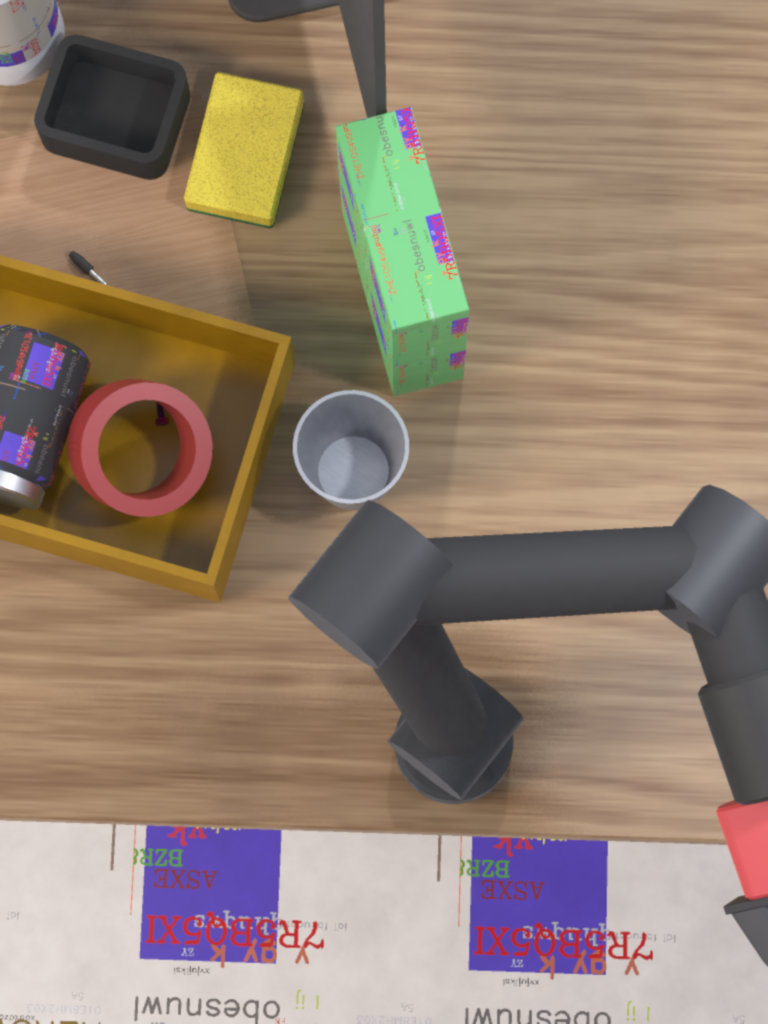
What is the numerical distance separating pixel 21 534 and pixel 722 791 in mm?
566

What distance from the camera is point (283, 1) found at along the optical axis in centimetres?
205.9

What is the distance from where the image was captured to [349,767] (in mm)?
1943

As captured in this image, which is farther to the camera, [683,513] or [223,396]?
[223,396]

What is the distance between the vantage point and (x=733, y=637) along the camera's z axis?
155.5 centimetres

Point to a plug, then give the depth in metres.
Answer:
[85, 266], 2.016 metres

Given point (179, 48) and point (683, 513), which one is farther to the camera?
point (179, 48)

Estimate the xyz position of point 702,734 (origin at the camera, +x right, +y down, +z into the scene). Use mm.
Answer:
(243, 170, 1946)

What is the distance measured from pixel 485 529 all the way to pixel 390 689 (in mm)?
348

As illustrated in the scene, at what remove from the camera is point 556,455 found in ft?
6.532

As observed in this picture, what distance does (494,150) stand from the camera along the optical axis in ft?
6.700

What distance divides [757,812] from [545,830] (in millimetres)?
375

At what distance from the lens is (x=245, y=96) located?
202.4cm

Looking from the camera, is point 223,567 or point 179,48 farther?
point 179,48

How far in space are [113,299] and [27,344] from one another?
76 millimetres

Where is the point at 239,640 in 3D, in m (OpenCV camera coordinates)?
(-0.111, 0.099, 1.964)

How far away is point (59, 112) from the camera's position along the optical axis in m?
2.048

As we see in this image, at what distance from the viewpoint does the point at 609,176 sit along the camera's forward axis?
2037 millimetres
